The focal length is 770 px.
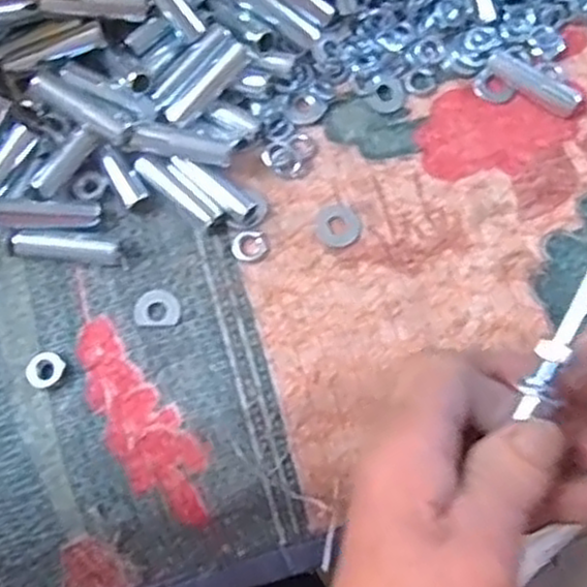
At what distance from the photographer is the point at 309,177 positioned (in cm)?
33.0

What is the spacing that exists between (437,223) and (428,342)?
0.170 feet

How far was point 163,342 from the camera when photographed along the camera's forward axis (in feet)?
1.01

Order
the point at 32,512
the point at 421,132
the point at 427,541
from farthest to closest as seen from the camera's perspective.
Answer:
the point at 421,132, the point at 32,512, the point at 427,541

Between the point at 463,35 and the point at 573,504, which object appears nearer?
the point at 573,504

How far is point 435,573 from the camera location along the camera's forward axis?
0.759 feet

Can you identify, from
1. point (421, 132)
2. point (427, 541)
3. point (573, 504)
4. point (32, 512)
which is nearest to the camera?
point (427, 541)

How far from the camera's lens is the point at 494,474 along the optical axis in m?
0.25

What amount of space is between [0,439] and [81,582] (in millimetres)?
73

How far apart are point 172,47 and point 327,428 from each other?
170mm

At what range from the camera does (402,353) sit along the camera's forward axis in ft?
1.01

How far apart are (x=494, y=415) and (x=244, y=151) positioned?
0.489 feet

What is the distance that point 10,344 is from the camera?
12.02 inches

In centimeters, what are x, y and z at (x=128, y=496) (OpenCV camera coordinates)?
(-6.4, 7.7, 30.3)

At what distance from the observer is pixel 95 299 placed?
0.31 meters

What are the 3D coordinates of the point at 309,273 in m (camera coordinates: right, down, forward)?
(0.006, -0.009, 0.318)

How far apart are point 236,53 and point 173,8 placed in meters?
0.03

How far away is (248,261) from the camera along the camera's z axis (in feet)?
1.04

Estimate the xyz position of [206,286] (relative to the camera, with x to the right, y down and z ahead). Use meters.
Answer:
(-0.036, -0.003, 0.315)

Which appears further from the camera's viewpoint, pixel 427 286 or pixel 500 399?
pixel 427 286

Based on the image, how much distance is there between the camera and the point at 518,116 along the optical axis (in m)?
0.34

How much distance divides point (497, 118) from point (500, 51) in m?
0.03

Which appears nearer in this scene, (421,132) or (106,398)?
(106,398)
